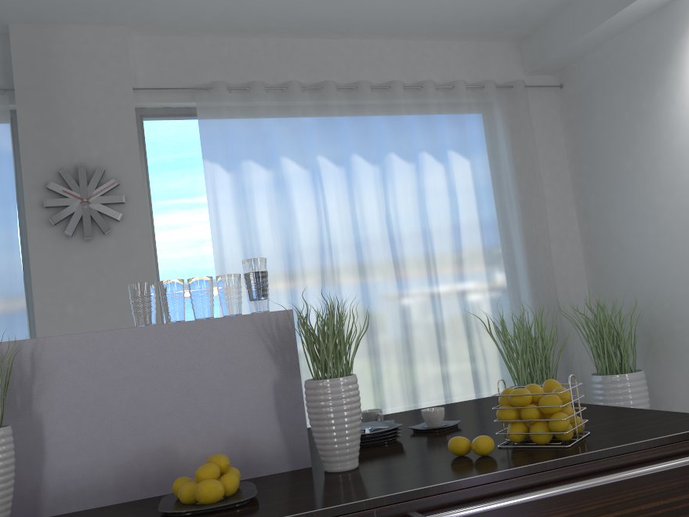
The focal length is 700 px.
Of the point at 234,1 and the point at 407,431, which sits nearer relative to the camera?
the point at 407,431

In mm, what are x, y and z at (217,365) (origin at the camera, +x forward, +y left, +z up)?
(1896, 349, -293)

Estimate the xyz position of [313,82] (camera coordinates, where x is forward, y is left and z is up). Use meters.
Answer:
(5.41, 0.24, 1.36)

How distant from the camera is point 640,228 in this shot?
5367mm

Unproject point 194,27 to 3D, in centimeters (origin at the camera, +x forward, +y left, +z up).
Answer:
(501, 108, 165)

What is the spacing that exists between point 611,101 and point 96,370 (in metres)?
4.90

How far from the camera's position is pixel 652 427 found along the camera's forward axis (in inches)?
74.9

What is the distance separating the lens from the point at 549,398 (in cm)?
184

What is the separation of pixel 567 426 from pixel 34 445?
1355 mm

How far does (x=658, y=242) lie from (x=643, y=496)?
3886mm

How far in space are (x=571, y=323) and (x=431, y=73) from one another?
2.30 m

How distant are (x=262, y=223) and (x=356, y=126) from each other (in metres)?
1.09

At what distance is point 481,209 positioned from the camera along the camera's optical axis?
221 inches

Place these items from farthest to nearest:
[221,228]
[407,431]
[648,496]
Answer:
[221,228] > [407,431] > [648,496]

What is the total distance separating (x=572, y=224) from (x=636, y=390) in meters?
1.58

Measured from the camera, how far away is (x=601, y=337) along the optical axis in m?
5.25

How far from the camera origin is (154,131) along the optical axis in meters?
5.08

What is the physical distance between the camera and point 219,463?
5.46ft

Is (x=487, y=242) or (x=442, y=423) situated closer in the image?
(x=442, y=423)

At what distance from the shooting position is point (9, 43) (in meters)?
4.71

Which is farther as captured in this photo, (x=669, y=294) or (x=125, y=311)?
(x=669, y=294)

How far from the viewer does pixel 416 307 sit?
5368 millimetres

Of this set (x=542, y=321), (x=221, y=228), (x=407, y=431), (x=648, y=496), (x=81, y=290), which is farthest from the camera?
(x=542, y=321)
